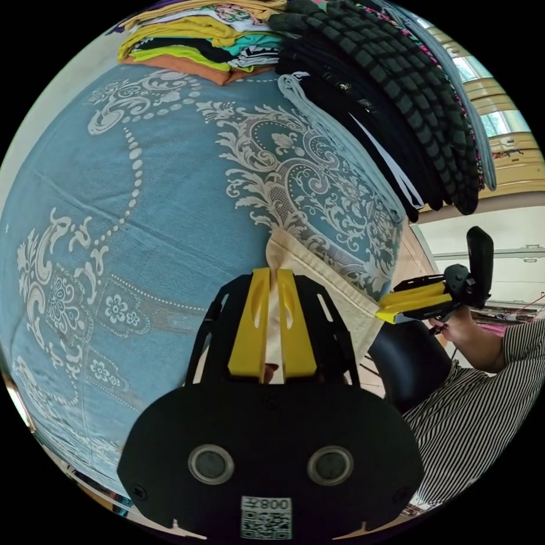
Between the point at <363, 344> and the point at <235, 236>, the nearer to the camera turns out to be the point at <235, 236>.
Between the point at <378, 177> and the point at <187, 194>, the nearer to the camera turns out to be the point at <187, 194>.
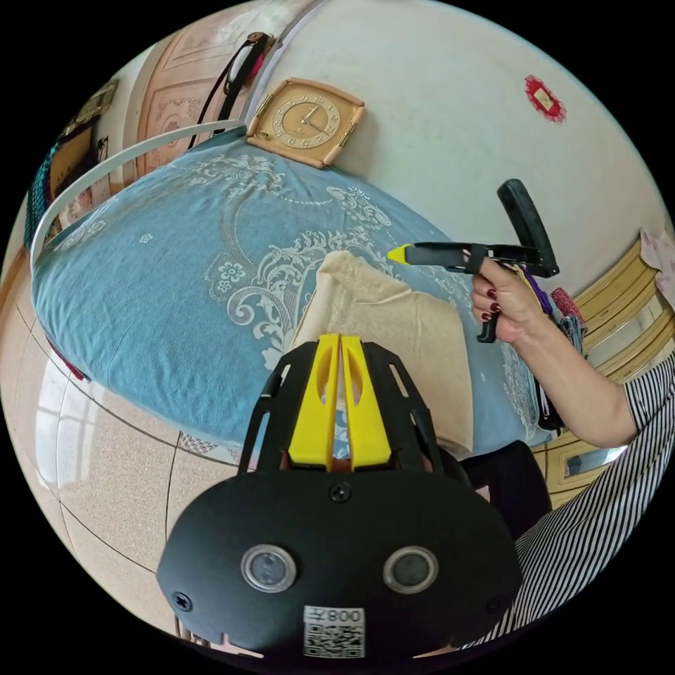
Between the point at <237, 348> and the point at <421, 198>, the nearer to the camera turns out to be the point at <237, 348>.
Between the point at <329, 502> and the point at <357, 263>, the nearer to the camera turns out to be the point at <329, 502>.
